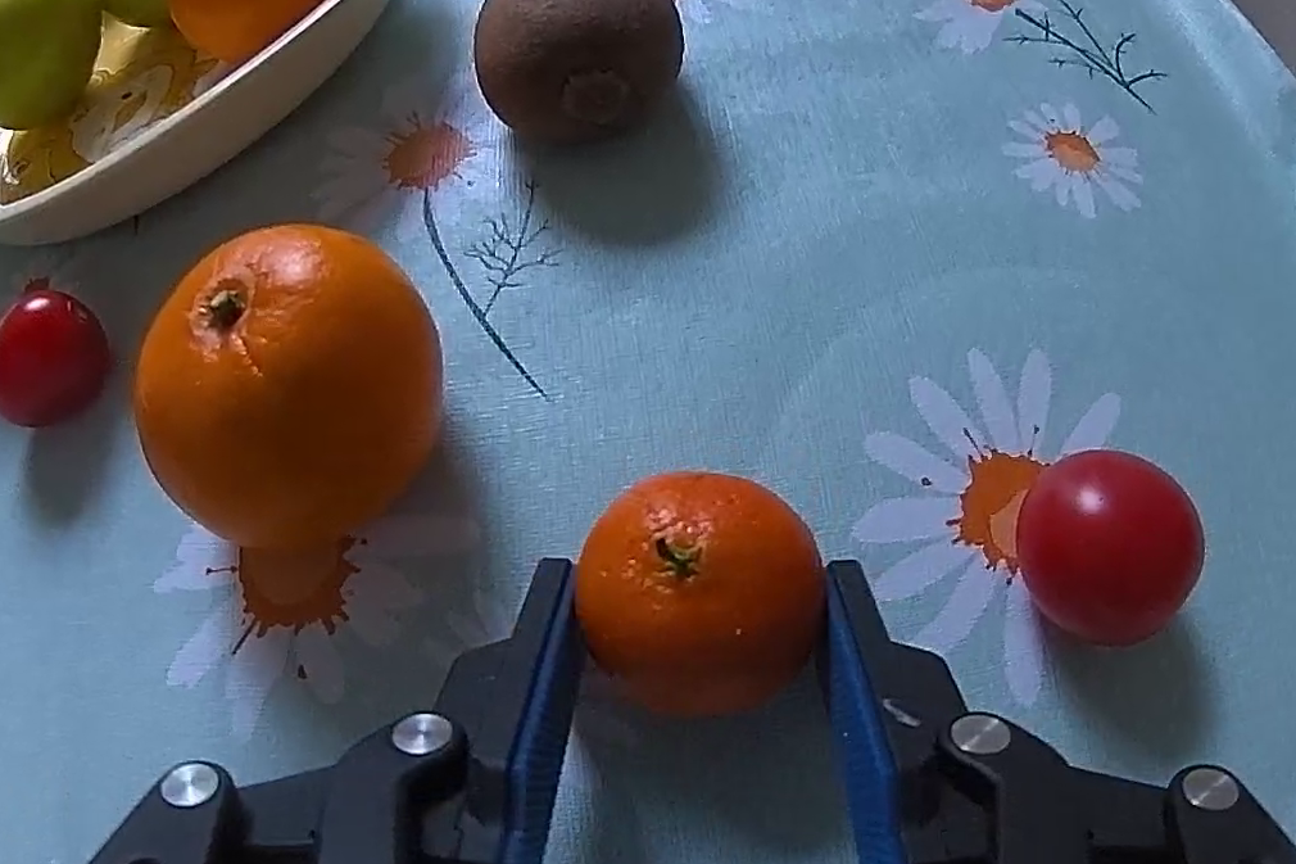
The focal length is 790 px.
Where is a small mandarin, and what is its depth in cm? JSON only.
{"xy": [699, 591], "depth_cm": 10.0}
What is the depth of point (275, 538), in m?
0.114
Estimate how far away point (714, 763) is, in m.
0.116
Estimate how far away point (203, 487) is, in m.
0.105
